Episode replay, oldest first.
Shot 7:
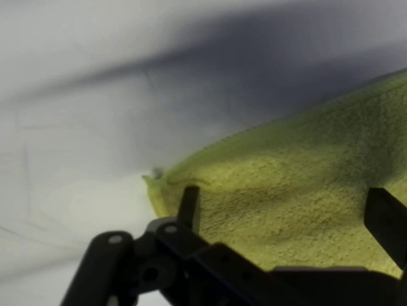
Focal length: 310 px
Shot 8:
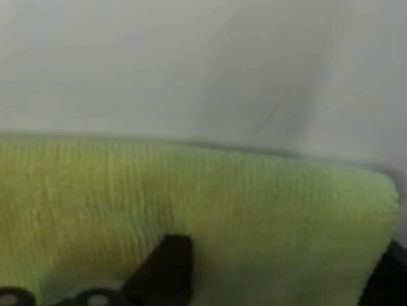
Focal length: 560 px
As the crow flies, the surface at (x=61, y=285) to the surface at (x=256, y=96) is 7.7 centimeters.
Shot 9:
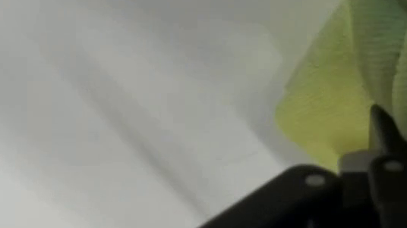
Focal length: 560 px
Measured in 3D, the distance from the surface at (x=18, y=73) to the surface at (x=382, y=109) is 14.2 centimeters.
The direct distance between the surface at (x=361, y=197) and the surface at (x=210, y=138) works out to 13.6 centimeters.
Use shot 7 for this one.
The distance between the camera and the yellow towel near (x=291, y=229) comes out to 16.8 centimeters.
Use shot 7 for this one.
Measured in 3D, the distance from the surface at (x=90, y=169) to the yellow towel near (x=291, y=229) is 11.0 centimeters.
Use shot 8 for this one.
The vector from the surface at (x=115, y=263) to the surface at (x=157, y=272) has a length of 2.5 centimeters.
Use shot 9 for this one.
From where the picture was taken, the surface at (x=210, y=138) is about 25.4 centimeters away.
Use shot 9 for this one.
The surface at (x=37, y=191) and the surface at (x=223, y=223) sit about 18.5 centimeters from each other.
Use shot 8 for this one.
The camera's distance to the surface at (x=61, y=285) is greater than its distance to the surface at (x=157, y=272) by 2.3 centimeters.
